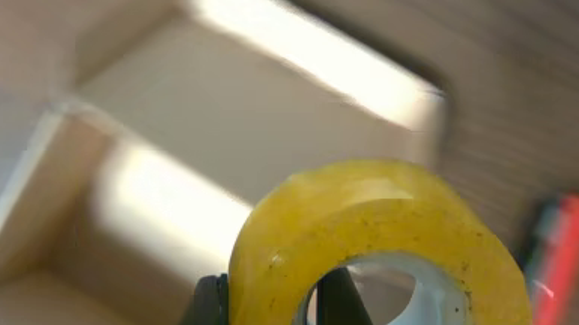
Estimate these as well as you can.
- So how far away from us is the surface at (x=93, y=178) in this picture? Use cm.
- 37.0 cm
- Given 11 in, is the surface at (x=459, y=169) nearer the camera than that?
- nope
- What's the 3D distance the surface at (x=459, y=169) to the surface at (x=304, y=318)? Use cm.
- 30.5 cm
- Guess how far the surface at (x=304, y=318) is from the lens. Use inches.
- 3.6 in
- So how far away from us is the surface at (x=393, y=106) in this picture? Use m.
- 0.358 m
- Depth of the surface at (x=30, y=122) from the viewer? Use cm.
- 36.9 cm
